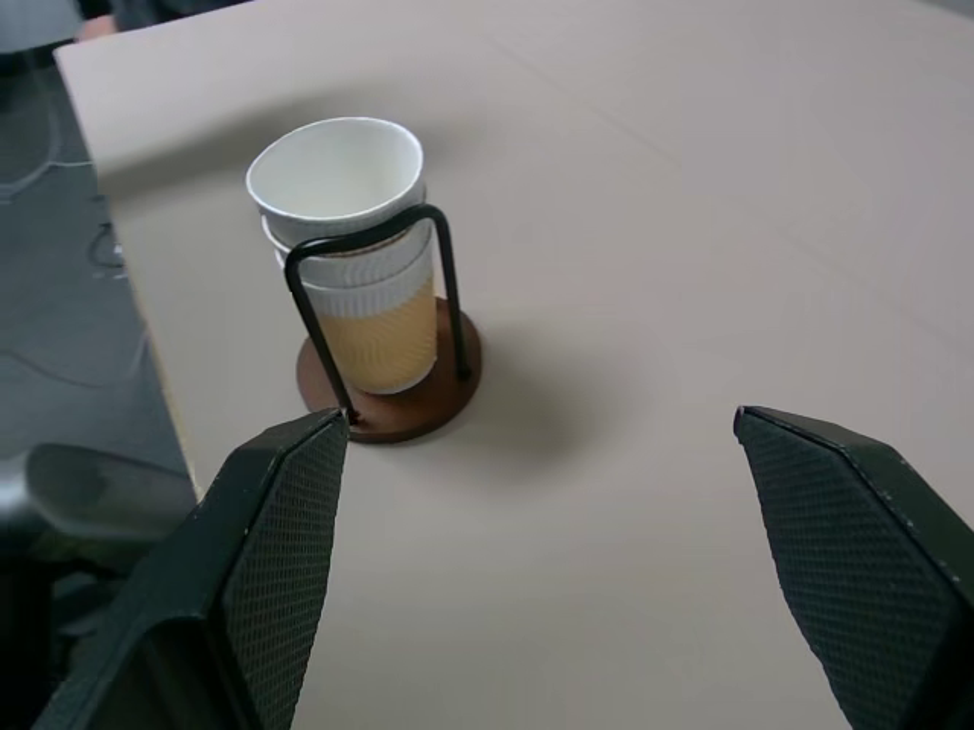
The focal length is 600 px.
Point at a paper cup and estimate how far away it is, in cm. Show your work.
Location: (337, 175)
Edges: (251, 197), (422, 156)
Size in the image = √((422 − 251)² + (197 − 156)²) = 176 px
Real size ≈ 7.1 cm
Distance = focal length × real size / size in the image = 600 × 7.1 / 176 = 24.2 cm
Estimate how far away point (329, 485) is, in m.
0.091
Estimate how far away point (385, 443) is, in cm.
30.6
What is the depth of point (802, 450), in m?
0.083
